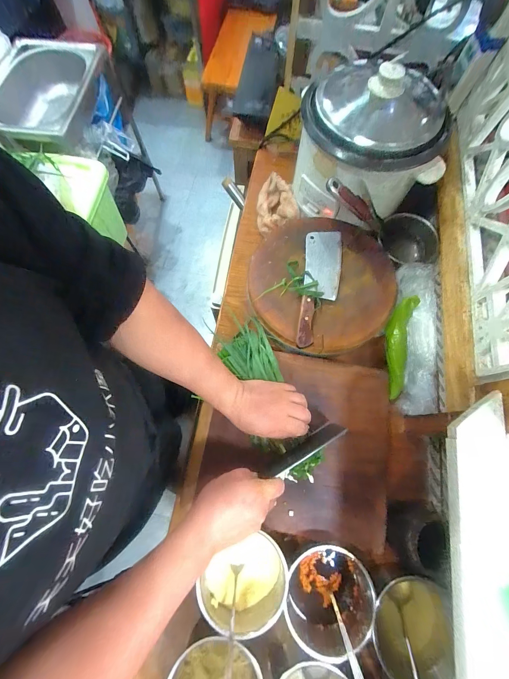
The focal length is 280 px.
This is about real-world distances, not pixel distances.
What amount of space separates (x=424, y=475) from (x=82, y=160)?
49.10 inches

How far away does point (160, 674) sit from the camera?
0.43 metres

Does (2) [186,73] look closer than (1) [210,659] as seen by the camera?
No

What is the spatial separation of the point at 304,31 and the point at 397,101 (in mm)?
270

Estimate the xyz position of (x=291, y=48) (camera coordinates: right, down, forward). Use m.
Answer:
(0.093, -0.719, 0.690)

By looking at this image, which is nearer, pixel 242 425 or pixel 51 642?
pixel 51 642

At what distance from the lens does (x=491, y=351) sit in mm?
408

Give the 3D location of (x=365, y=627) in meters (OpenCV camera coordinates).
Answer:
(0.162, 0.421, 0.412)

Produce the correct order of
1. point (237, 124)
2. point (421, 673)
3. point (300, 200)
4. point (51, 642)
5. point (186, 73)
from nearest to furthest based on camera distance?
point (51, 642) < point (421, 673) < point (300, 200) < point (237, 124) < point (186, 73)

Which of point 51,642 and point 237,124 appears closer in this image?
point 51,642

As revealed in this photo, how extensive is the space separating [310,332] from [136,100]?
1.89m

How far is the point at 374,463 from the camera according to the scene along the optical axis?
19.73 inches

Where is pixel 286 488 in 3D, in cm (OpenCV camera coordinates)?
(5.6, 26.0, 48.9)

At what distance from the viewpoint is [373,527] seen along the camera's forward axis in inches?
18.46

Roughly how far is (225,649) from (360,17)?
1119 mm

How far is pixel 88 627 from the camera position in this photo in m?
0.26

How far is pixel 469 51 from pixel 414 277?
0.41 metres

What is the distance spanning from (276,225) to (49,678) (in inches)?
28.84

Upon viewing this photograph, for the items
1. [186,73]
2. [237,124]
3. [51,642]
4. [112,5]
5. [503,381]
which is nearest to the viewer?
[51,642]

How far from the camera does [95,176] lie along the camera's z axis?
0.90m

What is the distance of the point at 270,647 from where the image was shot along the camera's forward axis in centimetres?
44.9

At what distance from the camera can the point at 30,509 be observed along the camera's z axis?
185mm

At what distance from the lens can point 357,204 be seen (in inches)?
20.51
